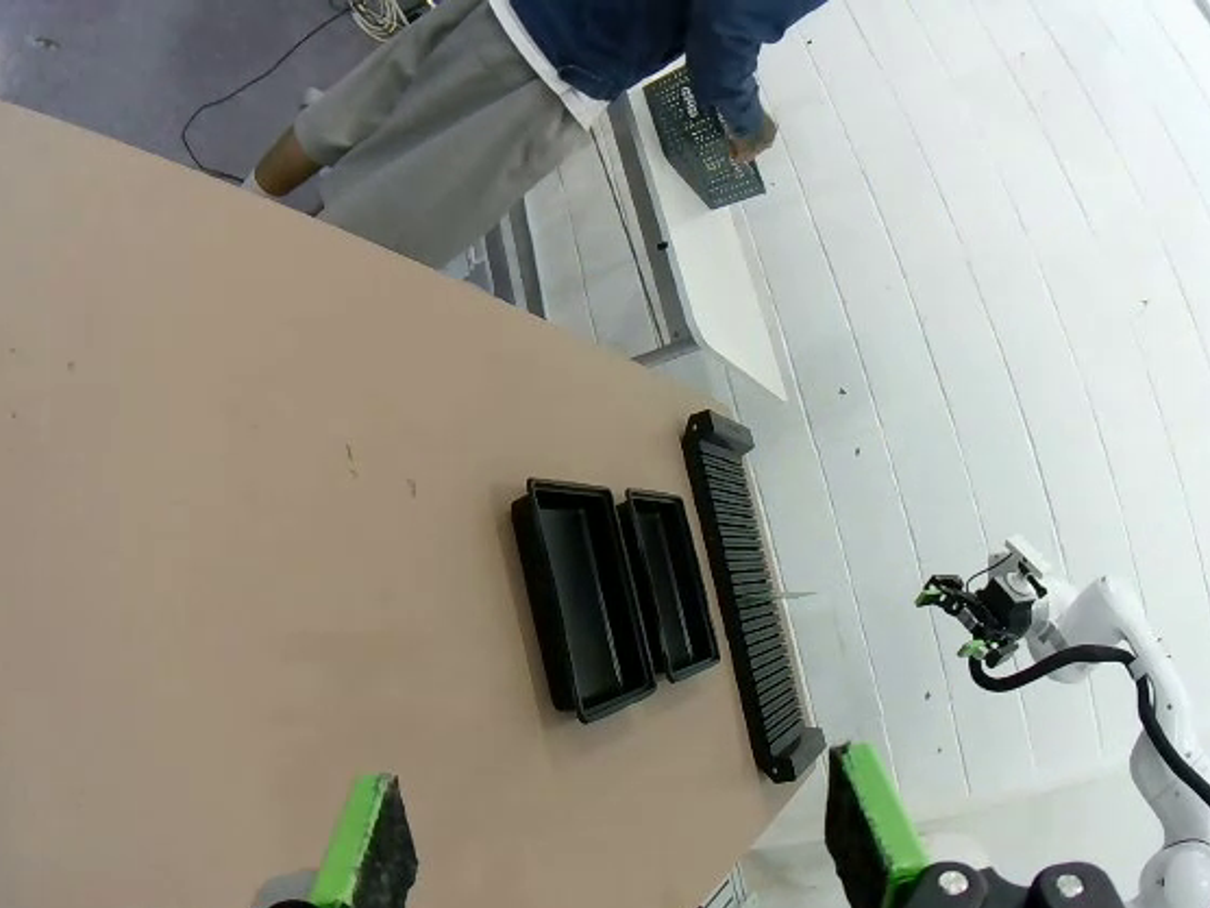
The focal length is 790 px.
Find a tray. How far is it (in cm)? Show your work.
Location: (566, 586)
Endpoints: (556, 481), (608, 712)
Size in pixels = √((608 - 556)² + (712 - 481)²) = 237 px
Actual size ≈ 18.9 cm
Distance from the camera = focal length · actual size / size in pixels = 790 · 18.9 / 237 = 63.0 cm
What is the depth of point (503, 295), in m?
2.42
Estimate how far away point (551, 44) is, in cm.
105.4
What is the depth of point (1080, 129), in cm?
179.1
